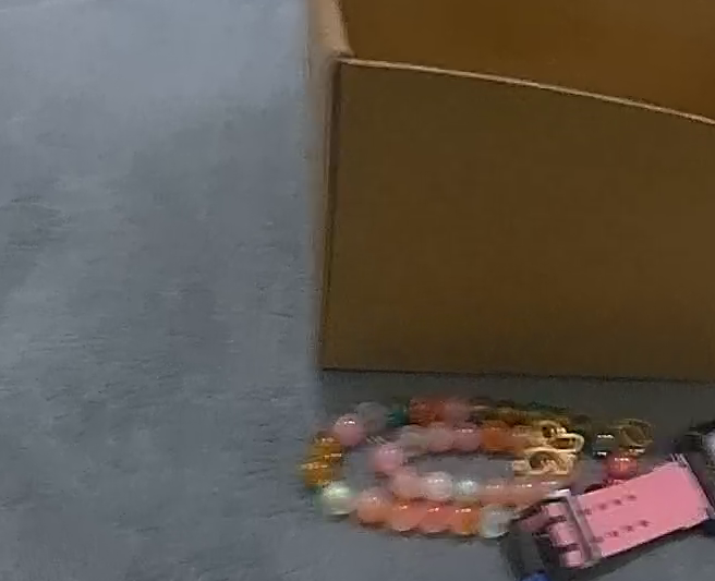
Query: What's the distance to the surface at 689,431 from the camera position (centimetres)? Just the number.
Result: 21.6
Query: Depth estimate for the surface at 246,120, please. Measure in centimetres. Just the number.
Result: 34.8
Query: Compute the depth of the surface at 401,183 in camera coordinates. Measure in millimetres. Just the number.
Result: 177
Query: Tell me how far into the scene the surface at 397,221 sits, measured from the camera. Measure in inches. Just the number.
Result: 7.3
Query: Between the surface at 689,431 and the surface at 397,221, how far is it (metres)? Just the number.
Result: 0.130
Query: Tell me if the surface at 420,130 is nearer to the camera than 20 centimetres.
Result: Yes.
